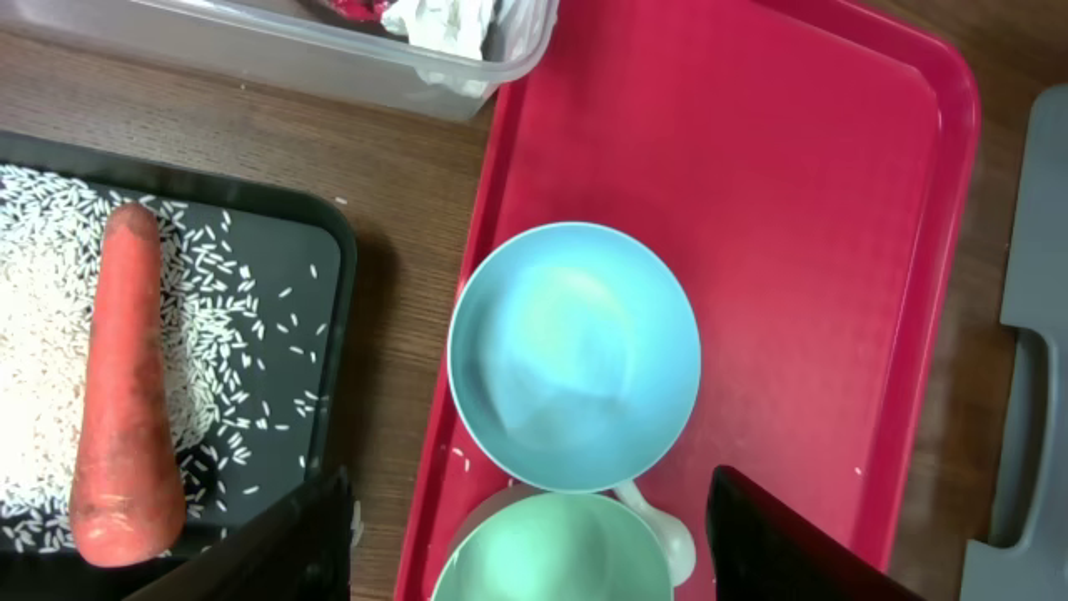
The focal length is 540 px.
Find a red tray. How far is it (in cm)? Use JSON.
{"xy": [751, 131], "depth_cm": 31.8}
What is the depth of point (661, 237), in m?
0.306
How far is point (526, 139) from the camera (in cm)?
28.5
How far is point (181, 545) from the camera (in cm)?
25.1
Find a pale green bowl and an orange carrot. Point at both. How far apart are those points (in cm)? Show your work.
Pale green bowl: pixel (564, 548), depth: about 29.5 cm
Orange carrot: pixel (127, 501), depth: about 21.2 cm
Gap across the image: about 18.6 cm
Depth gap = 29.5 - 21.2 = 8.3 cm
Total distance = sqrt(gap across the image^2 + depth gap^2) = sqrt(18.6^2 + 8.3^2) = 20.4 cm
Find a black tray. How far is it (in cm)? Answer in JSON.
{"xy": [291, 232], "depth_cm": 25.7}
